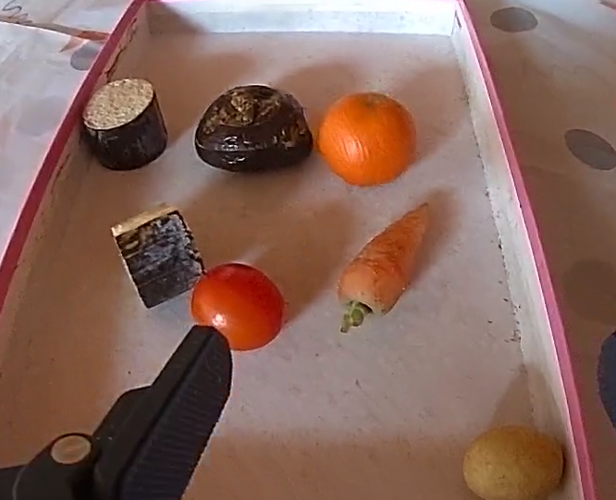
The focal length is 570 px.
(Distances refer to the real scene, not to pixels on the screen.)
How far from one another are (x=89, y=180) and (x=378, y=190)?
0.428ft

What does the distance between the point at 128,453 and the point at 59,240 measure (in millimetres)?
166

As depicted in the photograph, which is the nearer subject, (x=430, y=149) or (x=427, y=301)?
(x=427, y=301)

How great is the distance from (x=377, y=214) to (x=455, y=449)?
0.099 metres

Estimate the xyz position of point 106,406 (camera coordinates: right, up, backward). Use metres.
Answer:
(-0.071, -0.055, -0.184)

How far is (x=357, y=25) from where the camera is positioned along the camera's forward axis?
11.94 inches

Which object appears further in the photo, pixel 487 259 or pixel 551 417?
pixel 487 259

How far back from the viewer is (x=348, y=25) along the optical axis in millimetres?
304

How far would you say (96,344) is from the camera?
0.198m

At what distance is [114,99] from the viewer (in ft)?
0.783

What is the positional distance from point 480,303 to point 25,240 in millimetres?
173

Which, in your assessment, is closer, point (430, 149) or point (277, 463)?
point (277, 463)

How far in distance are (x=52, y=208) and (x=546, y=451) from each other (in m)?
0.200

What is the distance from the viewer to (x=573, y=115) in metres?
0.267

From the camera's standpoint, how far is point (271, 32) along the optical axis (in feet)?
1.013

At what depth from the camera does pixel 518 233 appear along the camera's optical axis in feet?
0.646

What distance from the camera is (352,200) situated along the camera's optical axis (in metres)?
0.234

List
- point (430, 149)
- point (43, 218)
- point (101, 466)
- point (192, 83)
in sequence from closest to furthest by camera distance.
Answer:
1. point (101, 466)
2. point (43, 218)
3. point (430, 149)
4. point (192, 83)

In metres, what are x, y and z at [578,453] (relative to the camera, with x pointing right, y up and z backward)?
(0.073, -0.060, -0.140)

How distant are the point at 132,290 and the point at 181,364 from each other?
116 millimetres

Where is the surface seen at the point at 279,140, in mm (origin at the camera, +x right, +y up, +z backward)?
(-12, 44, -228)

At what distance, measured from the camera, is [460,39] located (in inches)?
10.90

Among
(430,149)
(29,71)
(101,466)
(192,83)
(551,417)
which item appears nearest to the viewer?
(101,466)
